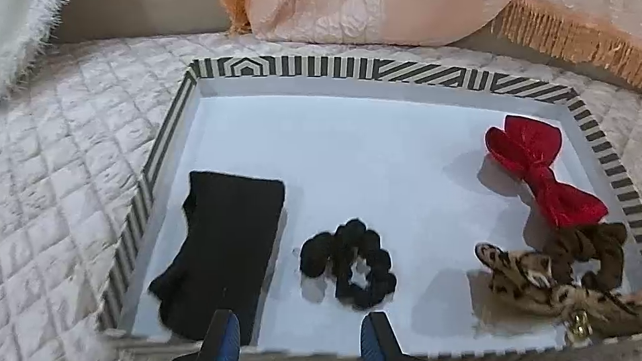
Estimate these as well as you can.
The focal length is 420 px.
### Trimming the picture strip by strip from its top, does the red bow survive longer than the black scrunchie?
No

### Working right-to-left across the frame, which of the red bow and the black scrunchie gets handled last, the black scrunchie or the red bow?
The black scrunchie

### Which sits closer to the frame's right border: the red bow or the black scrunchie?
The red bow

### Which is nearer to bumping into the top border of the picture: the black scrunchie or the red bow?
The red bow

